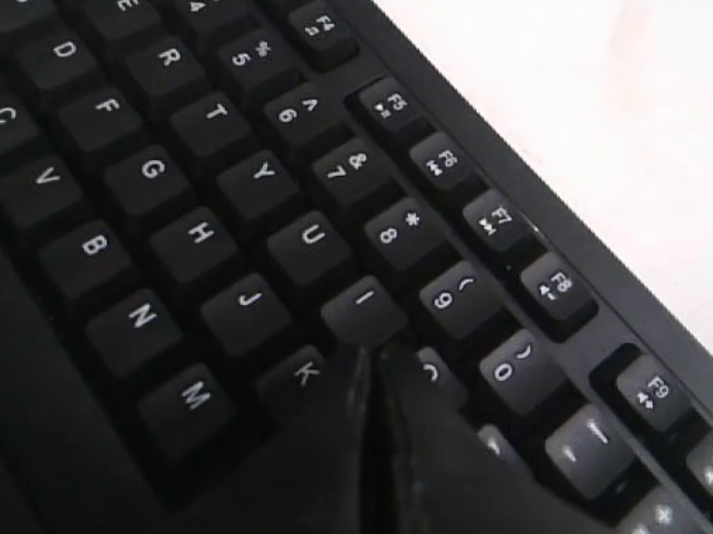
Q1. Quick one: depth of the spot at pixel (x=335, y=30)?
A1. 17.3 cm

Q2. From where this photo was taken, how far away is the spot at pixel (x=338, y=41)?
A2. 17.1 cm

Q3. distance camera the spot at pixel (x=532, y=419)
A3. 13.8 cm

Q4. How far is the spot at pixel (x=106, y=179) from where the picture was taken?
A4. 14.9 cm

